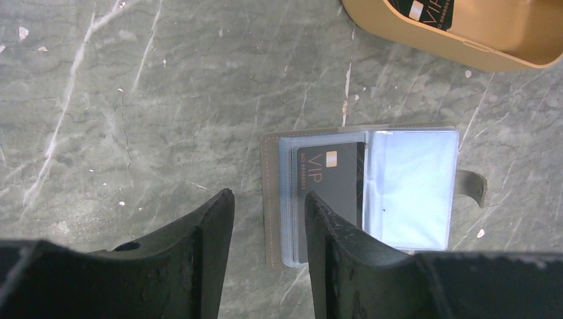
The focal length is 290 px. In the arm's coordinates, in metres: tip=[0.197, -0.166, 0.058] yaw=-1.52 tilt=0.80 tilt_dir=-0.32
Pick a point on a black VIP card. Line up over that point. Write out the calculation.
Black VIP card: pixel (329, 169)
Where the gripper would land: (245, 175)
Error right in the picture ≈ 0.057 m
Error up in the picture ≈ 0.003 m
Picture right, in the arm's axes = (cos(yaw), sin(yaw)) = (cos(-1.52), sin(-1.52)) = (0.051, -0.999)
Picture up, in the arm's axes = (-sin(yaw), cos(yaw)) = (0.999, 0.051)
Move = error right · picture right + error up · picture up = 0.057 · (0.051, -0.999) + 0.003 · (0.999, 0.051) = (0.006, -0.057) m
Goal = tip + move = (0.197, -0.166) + (0.006, -0.057) = (0.203, -0.223) m
Distance to move = √(0.006² + (-0.057)²) = 0.057 m
Already lined up (within 0.02 m)? 0.057 ≥ 0.02, so no
